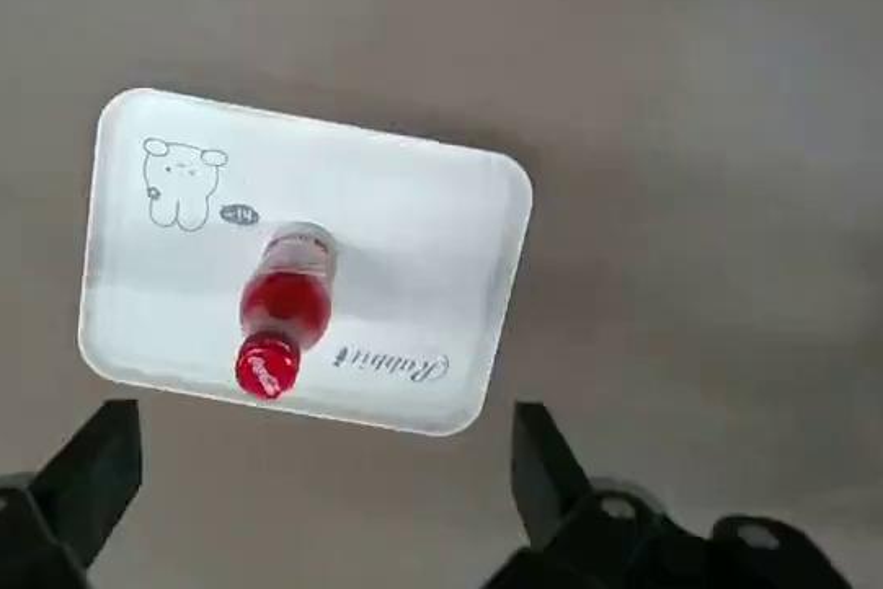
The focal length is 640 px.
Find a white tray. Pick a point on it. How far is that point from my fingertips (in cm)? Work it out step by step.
Where the fingertips would meet: at (329, 411), depth ≈ 15.6 cm
White tray: at (173, 345), depth ≈ 48.1 cm
Forward = object depth − fingertip depth = 48.1 − 15.6 = 32.5 cm
Right of the fingertips ≈ -13.6 cm
Down from the fingertips ≈ 5.5 cm
Total distance = √(forward² + right² + down²) = √(32.5² + (-13.6)² + 5.5²) = 35.7 cm
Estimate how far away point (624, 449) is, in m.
0.502
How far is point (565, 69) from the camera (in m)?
0.442
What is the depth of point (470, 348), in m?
0.480
